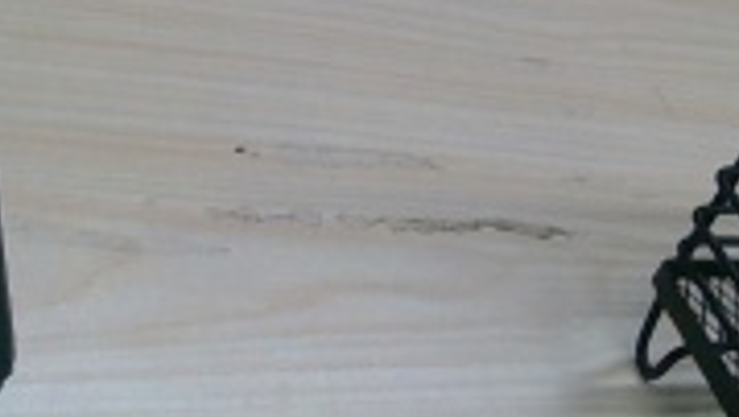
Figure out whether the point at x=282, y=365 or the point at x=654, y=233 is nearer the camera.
the point at x=282, y=365
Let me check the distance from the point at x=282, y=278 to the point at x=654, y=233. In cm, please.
11.3 centimetres
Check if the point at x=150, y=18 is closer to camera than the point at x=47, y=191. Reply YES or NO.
NO
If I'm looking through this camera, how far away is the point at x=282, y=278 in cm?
21.3 centimetres
